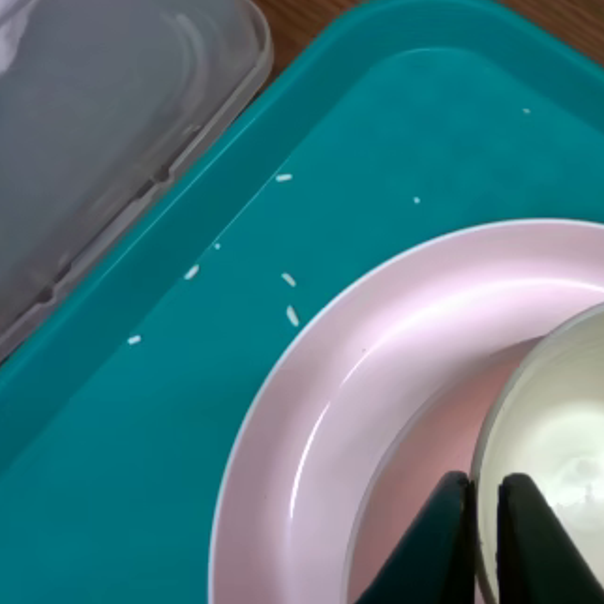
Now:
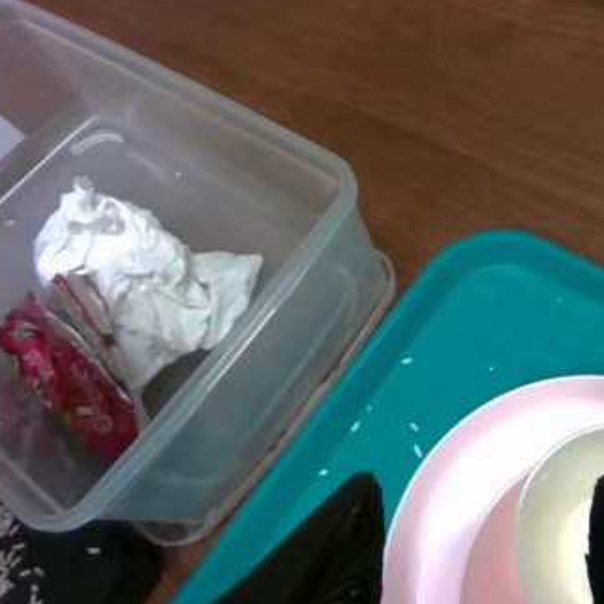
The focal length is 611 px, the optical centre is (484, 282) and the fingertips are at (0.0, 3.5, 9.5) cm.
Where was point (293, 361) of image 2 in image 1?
[89, 156]
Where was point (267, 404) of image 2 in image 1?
[43, 218]
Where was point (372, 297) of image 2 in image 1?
[231, 72]
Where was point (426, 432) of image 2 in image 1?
[307, 288]
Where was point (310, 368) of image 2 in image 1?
[119, 172]
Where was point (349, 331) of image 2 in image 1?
[189, 120]
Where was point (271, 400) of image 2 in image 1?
[50, 212]
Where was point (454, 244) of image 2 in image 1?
[374, 3]
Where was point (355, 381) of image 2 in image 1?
[193, 202]
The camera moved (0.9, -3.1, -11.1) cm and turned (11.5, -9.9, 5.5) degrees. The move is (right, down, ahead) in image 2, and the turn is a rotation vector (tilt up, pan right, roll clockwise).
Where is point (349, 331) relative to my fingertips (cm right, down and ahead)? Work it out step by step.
Same point in image 1: (189, 120)
Lens distortion: small
With the camera's turn undone = (189, 120) rotated by (-11.5, 9.9, -5.5) degrees = (309, 274)
Disparity in y = 274 - 331 = -57 px
Pixels from centre = 274 - 282 = -8 px
Depth = (focal length × move down - pixels from centre × move ahead) / disparity = (611 × (-3.1) - (-8) × (-11.1)) / (-57) = (-1894.1 - 88.8) / (-57) = -1982.9 / (-57) = 34.8 cm
Right of the camera = (x - centre x) × depth / focal length = (349 - 484) × 34.8 / 611 = -7.7 cm
Down from the camera = (y - centre y) × depth / focal length = (331 - 282) × 34.8 / 611 = 2.8 cm
Offset = (right, down, depth) - fingertips = (-7.7, 2.8, 34.8) - (0.0, 3.5, 9.5) = (-7.7, -0.7, 25.3) cm
Between the fingers? no
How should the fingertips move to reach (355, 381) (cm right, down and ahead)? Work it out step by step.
Same point in image 1: (193, 202)
Lens distortion: small
With the camera's turn undone = (193, 202) rotated by (-11.5, 9.9, -5.5) degrees = (314, 348)
Disparity in x = 314 - 355 = -41 px
Pixels from centre = 314 - 484 = -170 px
Depth = (focal length × move right - pixels from centre × move ahead) / disparity = (611 × 0.9 - (-170) × (-11.1)) / (-41) = (549.9 - 1887) / (-41) = -1337.1 / (-41) = 32.6 cm
Right of the camera = (x - centre x) × depth / focal length = (355 - 484) × 32.6 / 611 = -6.9 cm
Down from the camera = (y - centre y) × depth / focal length = (381 - 282) × 32.6 / 611 = 5.3 cm
Offset = (right, down, depth) - fingertips = (-6.9, 5.3, 32.6) - (0.0, 3.5, 9.5) = (-6.9, 1.8, 23.1) cm
Between the fingers? no
